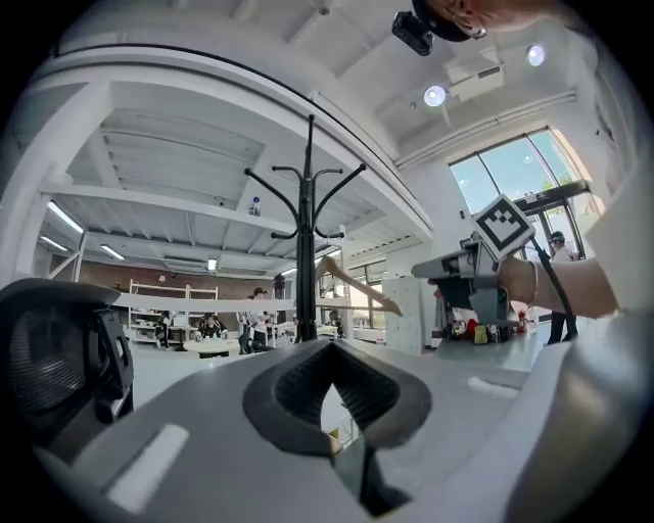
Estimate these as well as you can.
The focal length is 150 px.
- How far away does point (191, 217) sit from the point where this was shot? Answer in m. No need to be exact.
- Around 0.61 m.
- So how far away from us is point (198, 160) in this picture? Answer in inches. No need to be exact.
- Around 47 in.
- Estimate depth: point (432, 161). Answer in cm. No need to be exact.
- Around 336 cm.
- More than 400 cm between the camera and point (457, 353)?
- No.
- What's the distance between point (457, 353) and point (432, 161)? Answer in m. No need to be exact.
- Around 4.61 m.
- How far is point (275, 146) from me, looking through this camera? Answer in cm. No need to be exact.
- Around 104 cm.
